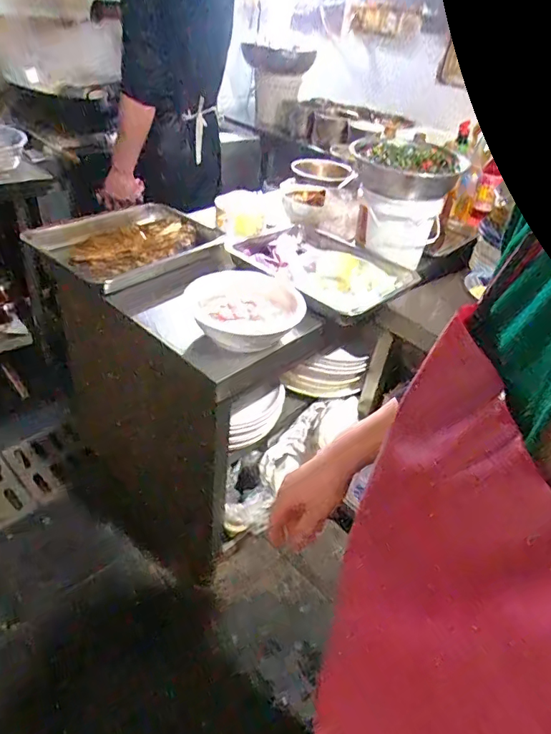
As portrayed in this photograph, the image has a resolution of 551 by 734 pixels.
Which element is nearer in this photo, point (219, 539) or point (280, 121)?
point (219, 539)

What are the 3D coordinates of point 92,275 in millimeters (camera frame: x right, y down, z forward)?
(-372, -187, 997)

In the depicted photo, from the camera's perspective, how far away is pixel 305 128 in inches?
82.64

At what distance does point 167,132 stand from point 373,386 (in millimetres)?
951

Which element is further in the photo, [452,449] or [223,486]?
[223,486]

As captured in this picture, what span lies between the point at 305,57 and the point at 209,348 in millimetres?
1904

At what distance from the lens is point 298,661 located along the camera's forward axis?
1.232m

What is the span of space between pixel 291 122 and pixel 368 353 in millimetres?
1482

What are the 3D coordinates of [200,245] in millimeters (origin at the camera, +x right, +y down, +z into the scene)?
(-175, -282, 1138)

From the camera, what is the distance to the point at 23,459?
5.178 feet

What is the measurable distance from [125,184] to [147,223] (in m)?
0.343

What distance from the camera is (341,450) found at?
0.553 meters

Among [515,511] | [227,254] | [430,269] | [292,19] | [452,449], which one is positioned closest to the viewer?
[515,511]

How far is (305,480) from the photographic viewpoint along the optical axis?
55.4cm

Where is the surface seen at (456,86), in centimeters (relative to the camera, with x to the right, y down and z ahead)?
(77.6, -120.4, 210.4)

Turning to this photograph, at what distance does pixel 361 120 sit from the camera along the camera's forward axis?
2.111 meters

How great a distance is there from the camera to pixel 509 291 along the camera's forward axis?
1196 millimetres

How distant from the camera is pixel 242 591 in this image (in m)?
1.337

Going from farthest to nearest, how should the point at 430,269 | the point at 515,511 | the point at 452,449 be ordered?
the point at 430,269, the point at 452,449, the point at 515,511

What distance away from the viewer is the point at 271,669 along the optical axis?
3.992 feet

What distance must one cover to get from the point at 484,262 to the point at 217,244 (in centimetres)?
66.7

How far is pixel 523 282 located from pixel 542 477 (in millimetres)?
1127

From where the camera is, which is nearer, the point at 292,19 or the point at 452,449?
the point at 452,449
